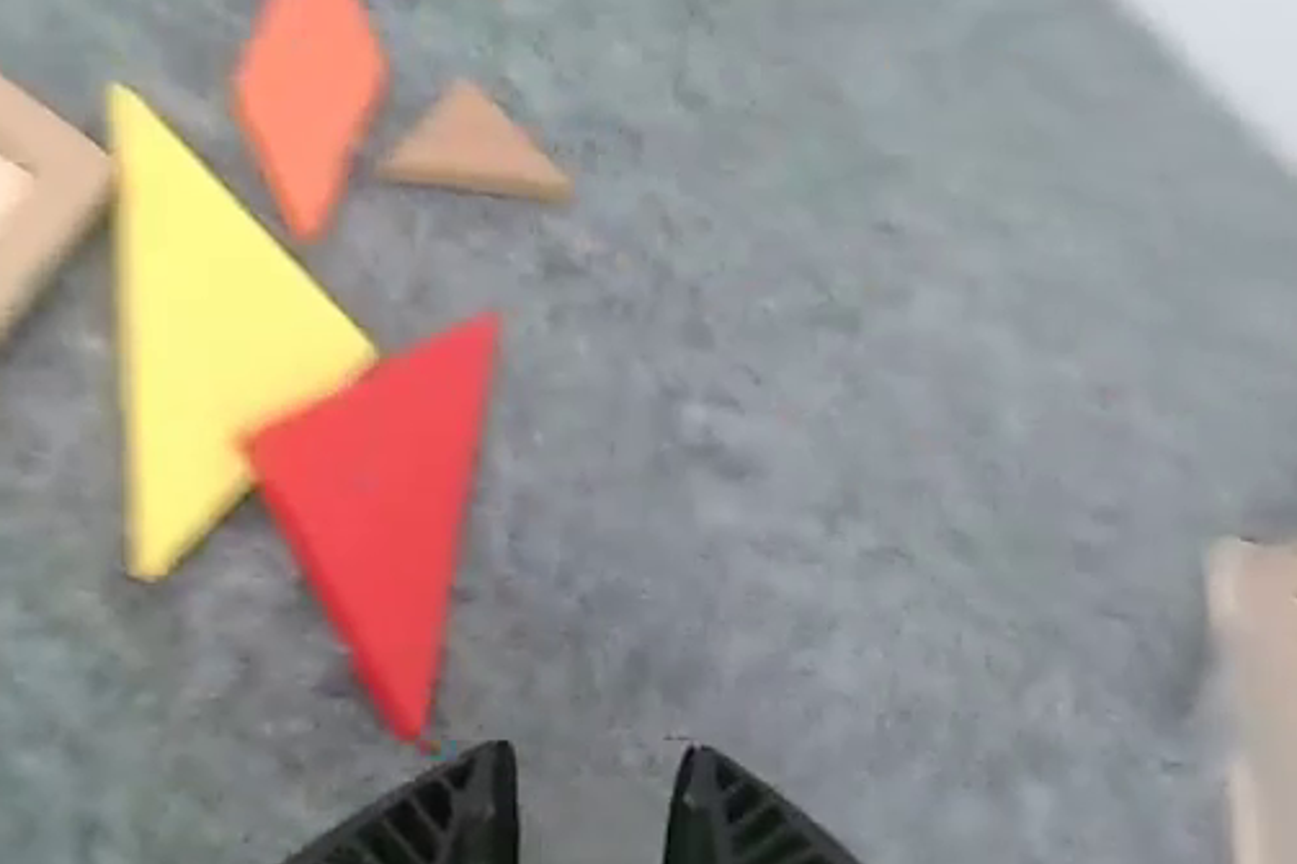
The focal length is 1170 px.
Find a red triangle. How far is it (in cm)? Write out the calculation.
Position in the image: (380, 504)
Opposite edges: (265, 496), (463, 531)
Apparent span = sqrt((463 - 265)^2 + (531 - 496)^2) = 201 px
Real span: about 4.3 cm
Distance from the camera = focal length * real span / apparent span = 1170 * 4.3 / 201 = 25.0 cm
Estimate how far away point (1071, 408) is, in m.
0.386
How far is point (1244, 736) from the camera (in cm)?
40.1
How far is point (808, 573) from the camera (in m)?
0.311
